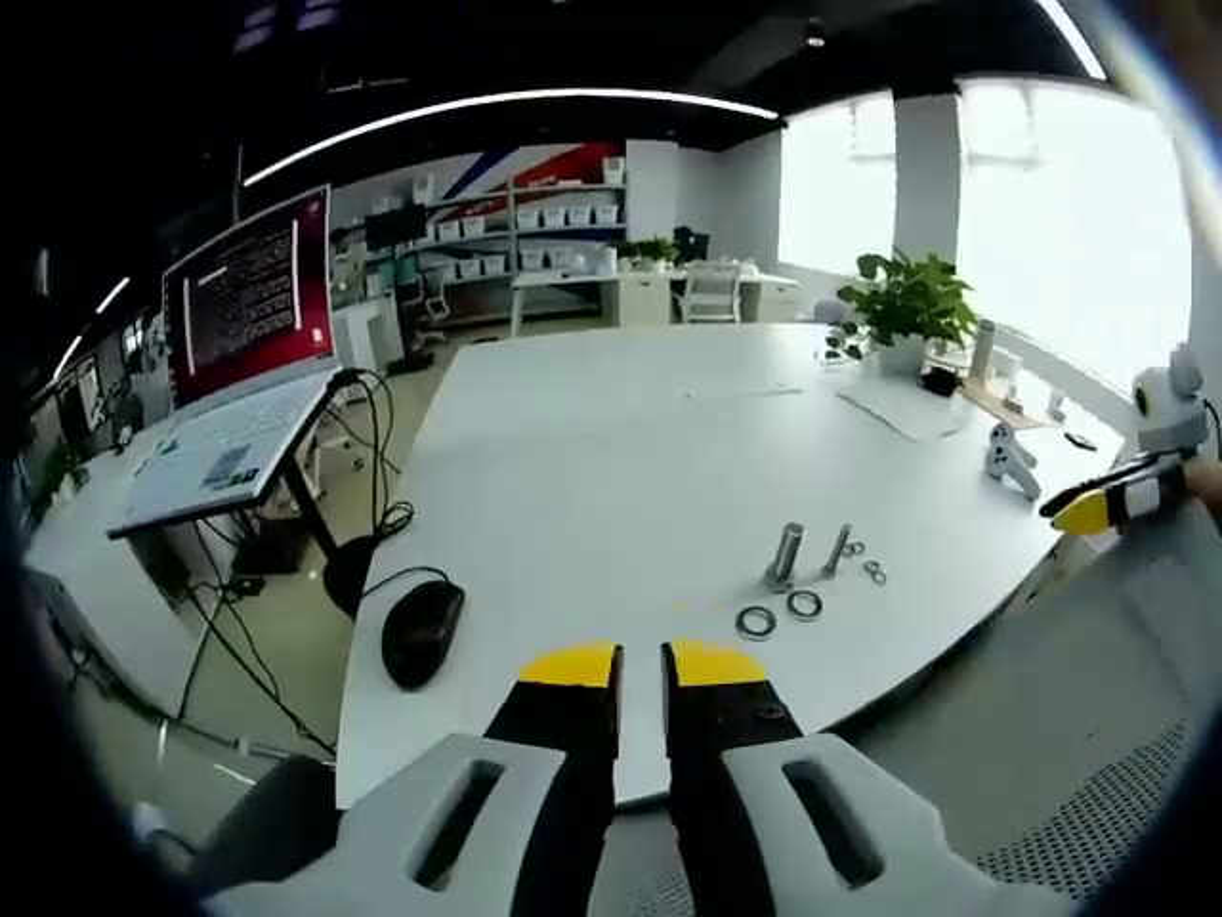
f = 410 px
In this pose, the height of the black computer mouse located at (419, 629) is 33 mm.
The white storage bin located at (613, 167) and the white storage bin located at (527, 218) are 1328 mm apart.
